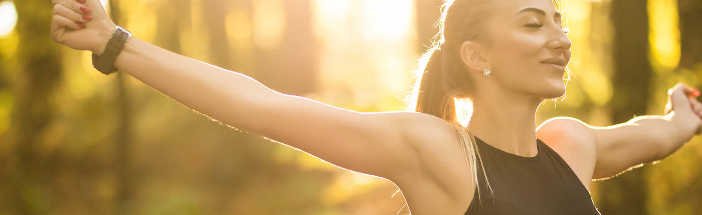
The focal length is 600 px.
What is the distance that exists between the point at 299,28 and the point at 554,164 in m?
13.0

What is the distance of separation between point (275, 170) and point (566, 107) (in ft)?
19.9

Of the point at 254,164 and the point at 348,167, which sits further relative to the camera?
the point at 254,164

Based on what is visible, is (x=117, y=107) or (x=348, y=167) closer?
(x=348, y=167)

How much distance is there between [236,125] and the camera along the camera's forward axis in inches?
78.3

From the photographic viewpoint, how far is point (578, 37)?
1992 centimetres

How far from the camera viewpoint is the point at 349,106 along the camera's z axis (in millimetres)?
12633

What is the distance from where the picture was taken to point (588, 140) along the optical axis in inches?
110

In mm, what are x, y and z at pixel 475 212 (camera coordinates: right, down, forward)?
(438, 370, 2118)

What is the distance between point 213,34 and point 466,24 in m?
11.7

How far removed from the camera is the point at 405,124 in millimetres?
2115

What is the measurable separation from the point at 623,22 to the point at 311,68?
9.33m

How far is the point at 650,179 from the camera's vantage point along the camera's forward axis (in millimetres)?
8818

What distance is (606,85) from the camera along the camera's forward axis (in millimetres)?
12621

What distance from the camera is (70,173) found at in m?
14.0

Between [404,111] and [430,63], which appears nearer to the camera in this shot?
[404,111]

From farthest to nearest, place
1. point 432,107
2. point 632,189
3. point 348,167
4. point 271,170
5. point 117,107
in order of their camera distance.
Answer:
point 271,170 → point 117,107 → point 632,189 → point 432,107 → point 348,167

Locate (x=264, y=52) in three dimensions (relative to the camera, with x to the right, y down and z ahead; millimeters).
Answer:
(-2238, -1431, 15429)

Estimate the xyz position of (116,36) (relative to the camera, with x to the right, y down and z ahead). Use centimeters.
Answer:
(-82, -25, 207)

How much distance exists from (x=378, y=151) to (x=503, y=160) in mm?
550

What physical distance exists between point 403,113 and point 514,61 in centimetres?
51

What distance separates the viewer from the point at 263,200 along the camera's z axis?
11214mm

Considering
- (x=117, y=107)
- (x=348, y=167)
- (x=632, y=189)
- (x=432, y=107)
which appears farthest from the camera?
(x=117, y=107)
